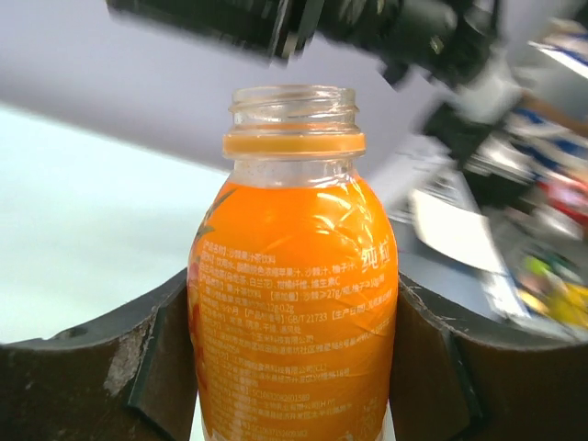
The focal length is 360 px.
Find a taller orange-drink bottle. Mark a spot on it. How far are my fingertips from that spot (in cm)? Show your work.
Where the fingertips would meet: at (292, 266), depth ≈ 14.9 cm
Taller orange-drink bottle: at (292, 273), depth ≈ 8.4 cm
Forward = object depth - fingertip depth = 8.4 - 14.9 = -6.5 cm
Right of the fingertips ≈ 0.1 cm
Down from the fingertips ≈ -0.6 cm
Distance = √(forward² + right² + down²) = √((-6.5)² + 0.1² + (-0.6)²) = 6.5 cm
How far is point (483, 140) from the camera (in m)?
0.48
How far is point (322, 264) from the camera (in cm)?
8.5
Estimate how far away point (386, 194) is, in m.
0.52
